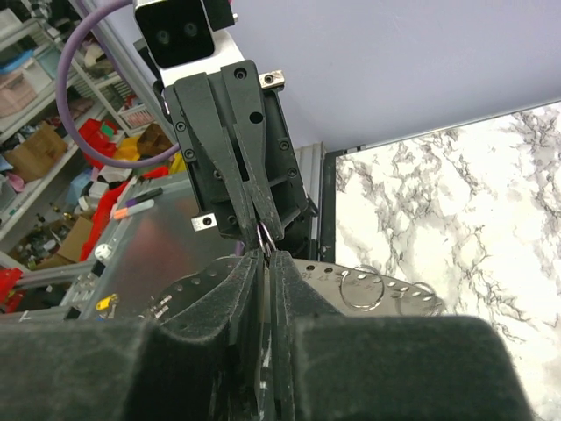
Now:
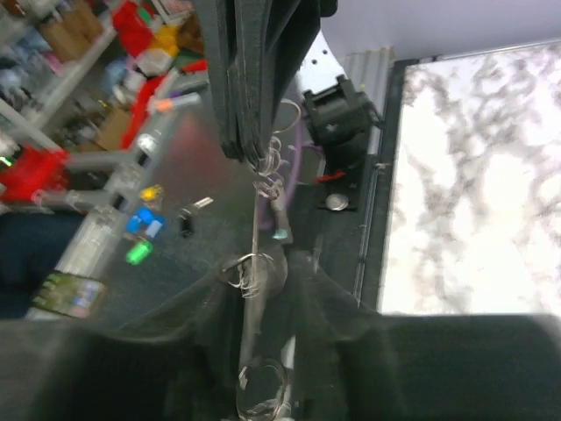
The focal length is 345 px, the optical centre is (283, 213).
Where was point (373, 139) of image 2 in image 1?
[313, 226]
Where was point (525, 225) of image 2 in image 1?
[451, 290]
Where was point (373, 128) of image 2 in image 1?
[312, 215]
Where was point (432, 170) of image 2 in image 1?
[368, 248]
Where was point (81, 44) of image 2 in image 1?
[46, 163]
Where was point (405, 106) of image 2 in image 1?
[338, 192]
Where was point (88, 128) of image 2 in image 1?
[53, 241]
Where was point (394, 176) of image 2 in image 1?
[335, 257]
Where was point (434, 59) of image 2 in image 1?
[358, 149]
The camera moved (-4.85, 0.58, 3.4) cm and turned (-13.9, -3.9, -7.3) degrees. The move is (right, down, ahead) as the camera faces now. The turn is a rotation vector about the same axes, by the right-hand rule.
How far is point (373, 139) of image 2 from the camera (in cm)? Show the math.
In image 1: (313, 226)
Lens distortion: small
With the camera's turn undone = (313, 226) rotated by (13.9, 3.9, 7.3) degrees = (341, 147)
Shift in x = 341 - 373 = -32 px
Pixels from centre = 341 - 283 = 58 px
Depth = (focal length * move right - pixels from centre * move ahead) / shift = (345 * (-4.85) - 58 * 3.4) / (-32) = (-1673.25 - 197.2) / (-32) = -1870.45 / (-32) = 58.5 cm
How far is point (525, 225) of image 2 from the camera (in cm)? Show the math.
In image 1: (451, 290)
Lens distortion: small
With the camera's turn undone = (451, 290) rotated by (13.9, 3.9, 7.3) degrees = (469, 229)
Shift in x = 469 - 525 = -56 px
Pixels from centre = 469 - 283 = 186 px
Depth = (focal length * move right - pixels from centre * move ahead) / shift = (345 * (-4.85) - 186 * 3.4) / (-56) = (-1673.25 - 632.4) / (-56) = -2305.65 / (-56) = 41.2 cm
